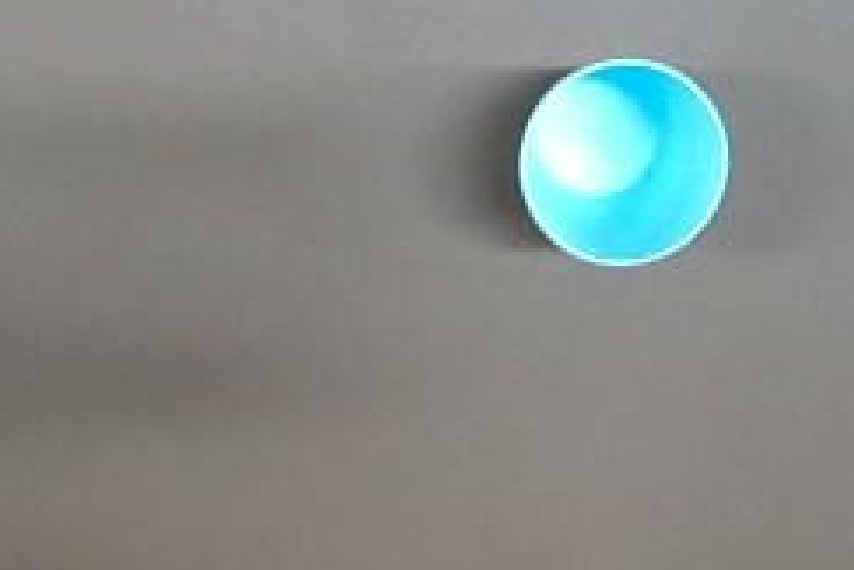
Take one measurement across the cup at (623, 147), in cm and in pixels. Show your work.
Real size ≈ 8.6 cm
Edges: (623, 61), (623, 264)
Size in the image = 264 − 61 = 203 px
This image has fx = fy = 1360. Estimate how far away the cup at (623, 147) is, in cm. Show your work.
Depth = focal length × real size ÷ size in the image = 1360 × 8.6 ÷ 203 = 57.6 cm
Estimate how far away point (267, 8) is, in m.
0.56
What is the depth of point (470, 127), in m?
0.57
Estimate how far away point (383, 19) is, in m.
0.56
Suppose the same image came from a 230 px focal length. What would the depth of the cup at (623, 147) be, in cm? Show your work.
Depth = focal length × real size ÷ size in the image = 230 × 8.6 ÷ 203 = 9.7 cm
